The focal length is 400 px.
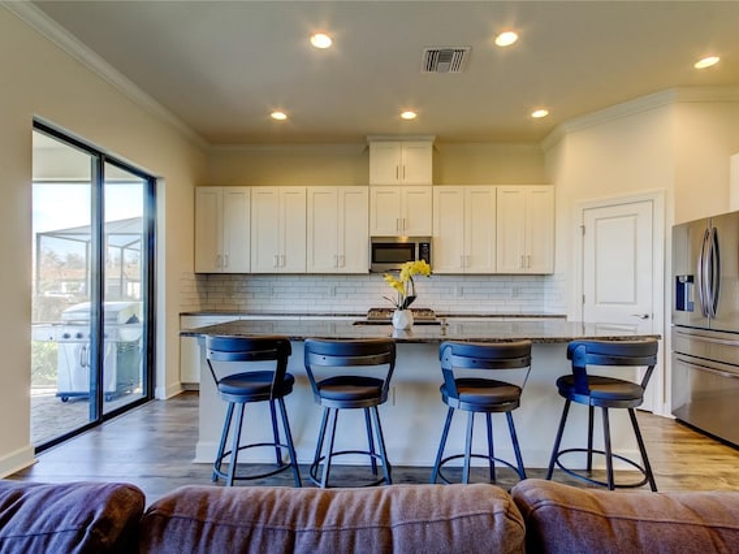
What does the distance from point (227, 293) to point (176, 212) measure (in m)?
1.23

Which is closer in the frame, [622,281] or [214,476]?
[214,476]

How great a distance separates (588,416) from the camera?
8.55 feet

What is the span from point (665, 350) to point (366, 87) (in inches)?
146

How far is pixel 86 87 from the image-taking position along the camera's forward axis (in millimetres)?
3185

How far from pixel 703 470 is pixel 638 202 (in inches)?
96.1

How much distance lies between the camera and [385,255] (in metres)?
4.89

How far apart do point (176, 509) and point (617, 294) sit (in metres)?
4.37

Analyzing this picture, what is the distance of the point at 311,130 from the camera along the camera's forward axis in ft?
15.5

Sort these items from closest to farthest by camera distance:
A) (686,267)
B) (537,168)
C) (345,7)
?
(345,7)
(686,267)
(537,168)

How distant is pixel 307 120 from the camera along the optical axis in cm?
441

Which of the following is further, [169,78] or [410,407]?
[169,78]

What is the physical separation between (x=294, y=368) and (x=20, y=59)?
2.69 m

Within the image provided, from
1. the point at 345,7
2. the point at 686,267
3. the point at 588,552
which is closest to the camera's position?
the point at 588,552

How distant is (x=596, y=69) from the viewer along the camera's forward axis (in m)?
3.29

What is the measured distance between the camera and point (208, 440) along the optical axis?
2.78 metres

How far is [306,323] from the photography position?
302 cm

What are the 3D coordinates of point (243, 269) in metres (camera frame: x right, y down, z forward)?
(-1.57, -0.09, 5.01)

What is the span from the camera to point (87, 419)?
135 inches

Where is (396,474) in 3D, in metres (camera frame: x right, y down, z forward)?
(0.17, 1.27, 2.56)

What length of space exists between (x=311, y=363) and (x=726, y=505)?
183cm

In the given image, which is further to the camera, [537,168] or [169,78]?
[537,168]

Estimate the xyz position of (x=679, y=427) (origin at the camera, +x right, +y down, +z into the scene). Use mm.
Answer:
(2682, 1298, 3379)
